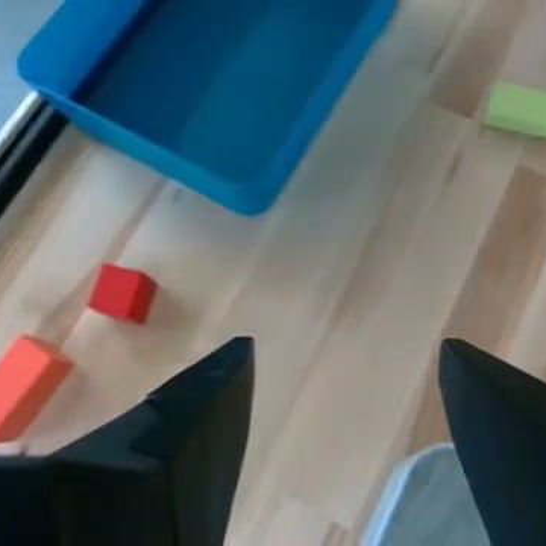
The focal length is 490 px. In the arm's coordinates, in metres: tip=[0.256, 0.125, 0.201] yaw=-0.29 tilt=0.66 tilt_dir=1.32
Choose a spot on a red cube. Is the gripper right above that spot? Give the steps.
Red cube: pixel (120, 291)
Going straight down, the gripper lands at: (340, 410)
Error right in the image ≈ -0.137 m
Error up in the image ≈ 0.072 m
Image right, in the arm's axes = (cos(yaw), sin(yaw)) = (cos(-0.29), sin(-0.29)) = (0.958, -0.286)
Image up, in the arm's axes = (-sin(yaw), cos(yaw)) = (0.286, 0.958)
Move = error right × image right + error up × image up = -0.137 × (0.958, -0.286) + 0.072 × (0.286, 0.958) = (-0.111, 0.108) m
Target = tip + move = (0.256, 0.125) + (-0.111, 0.108) = (0.145, 0.233) m
Length of the move = √((-0.111)² + 0.108²) = 0.155 m
Lined up (within 0.02 m)? 0.155 ≥ 0.02, so no
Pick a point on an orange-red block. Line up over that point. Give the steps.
Orange-red block: pixel (14, 385)
Going straight down, the gripper lands at: (340, 410)
Error right in the image ≈ -0.195 m
Error up in the image ≈ 0.014 m
Image right, in the arm's axes = (cos(yaw), sin(yaw)) = (cos(-0.29), sin(-0.29)) = (0.958, -0.286)
Image up, in the arm's axes = (-sin(yaw), cos(yaw)) = (0.286, 0.958)
Move = error right × image right + error up × image up = -0.195 × (0.958, -0.286) + 0.014 × (0.286, 0.958) = (-0.183, 0.069) m
Target = tip + move = (0.256, 0.125) + (-0.183, 0.069) = (0.073, 0.194) m
Length of the move = √((-0.183)² + 0.069²) = 0.196 m
Lined up already (within 0.02 m)? 0.196 ≥ 0.02, so no
